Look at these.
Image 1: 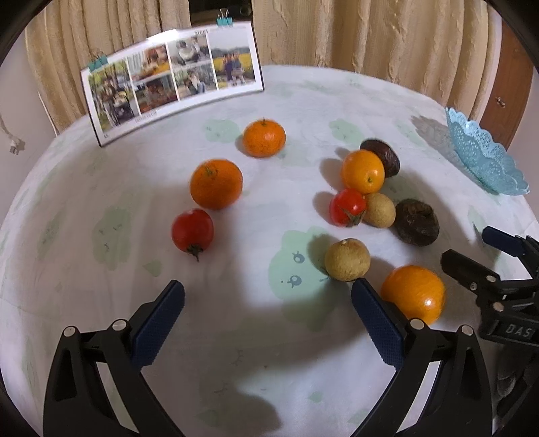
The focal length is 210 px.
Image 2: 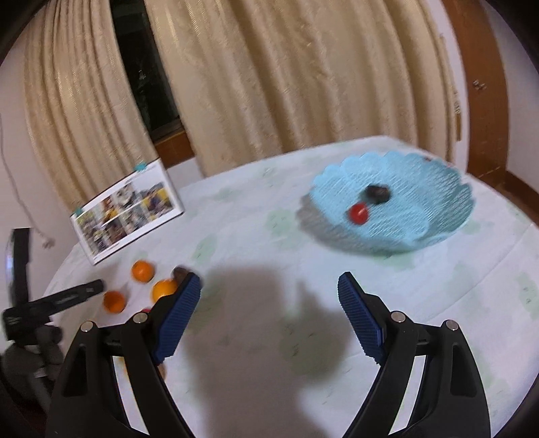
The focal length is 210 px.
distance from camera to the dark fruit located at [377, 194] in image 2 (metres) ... 0.259
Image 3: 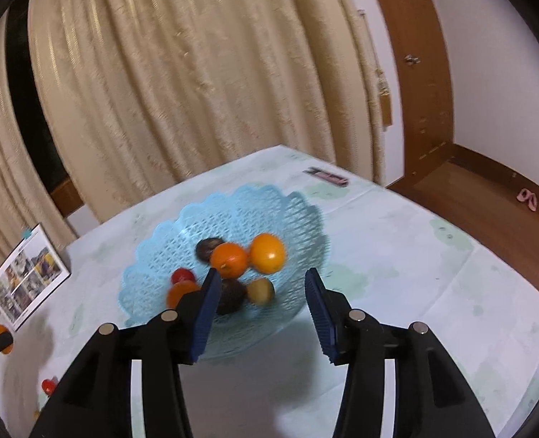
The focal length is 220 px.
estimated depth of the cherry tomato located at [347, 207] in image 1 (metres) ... 0.128
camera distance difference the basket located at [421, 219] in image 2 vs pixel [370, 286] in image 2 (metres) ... 0.041
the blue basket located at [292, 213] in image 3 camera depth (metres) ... 0.238
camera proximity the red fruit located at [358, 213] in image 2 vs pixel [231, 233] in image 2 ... red fruit located at [358, 213] in image 2
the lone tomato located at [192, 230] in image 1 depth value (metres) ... 0.118
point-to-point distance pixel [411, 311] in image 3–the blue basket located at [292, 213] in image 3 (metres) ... 0.157
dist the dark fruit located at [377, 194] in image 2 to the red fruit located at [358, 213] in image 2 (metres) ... 0.053
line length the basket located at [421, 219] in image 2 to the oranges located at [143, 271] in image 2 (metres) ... 0.407
